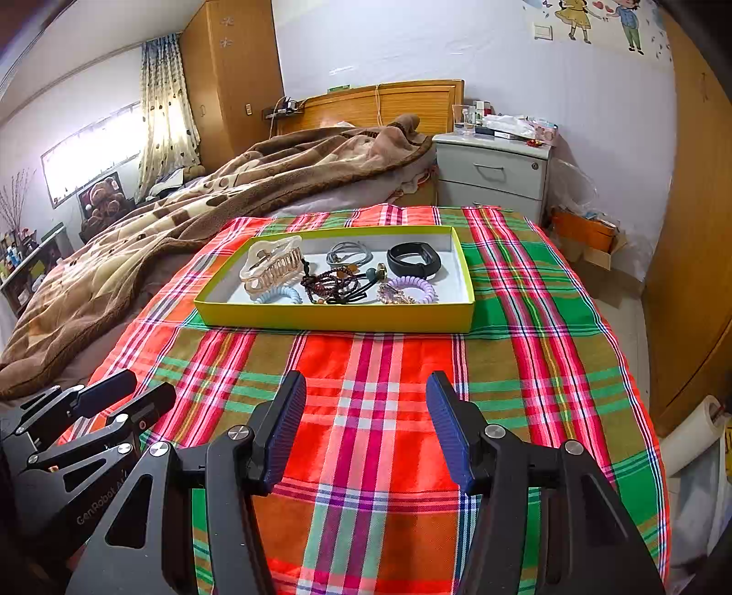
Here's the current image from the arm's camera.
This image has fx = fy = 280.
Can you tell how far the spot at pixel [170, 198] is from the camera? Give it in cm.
111.8 cm
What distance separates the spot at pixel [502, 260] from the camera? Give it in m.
0.312 m
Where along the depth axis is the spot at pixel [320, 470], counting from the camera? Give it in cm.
15.7 cm
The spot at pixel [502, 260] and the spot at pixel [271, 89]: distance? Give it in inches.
89.9 in
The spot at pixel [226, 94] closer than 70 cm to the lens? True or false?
false
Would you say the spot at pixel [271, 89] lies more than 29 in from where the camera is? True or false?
true
